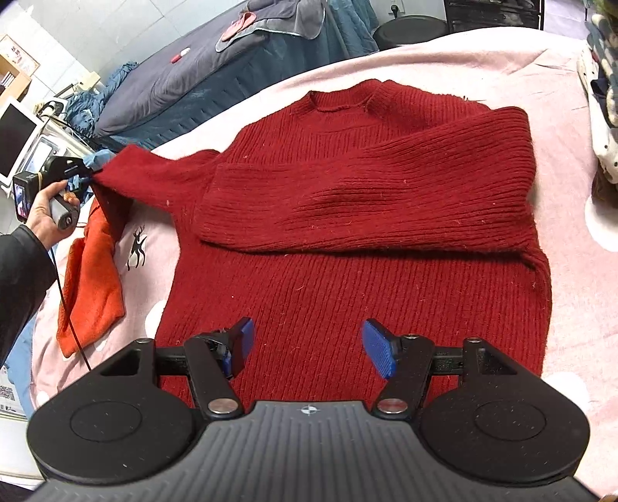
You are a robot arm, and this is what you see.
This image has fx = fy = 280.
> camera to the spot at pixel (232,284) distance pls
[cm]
About 34.3 cm
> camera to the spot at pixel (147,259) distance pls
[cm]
About 46.0 cm
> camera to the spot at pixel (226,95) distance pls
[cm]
About 91.0 cm
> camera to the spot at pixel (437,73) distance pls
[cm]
About 33.3 cm
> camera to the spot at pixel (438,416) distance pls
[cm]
About 4.9 cm
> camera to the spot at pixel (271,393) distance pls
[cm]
About 25.8 cm
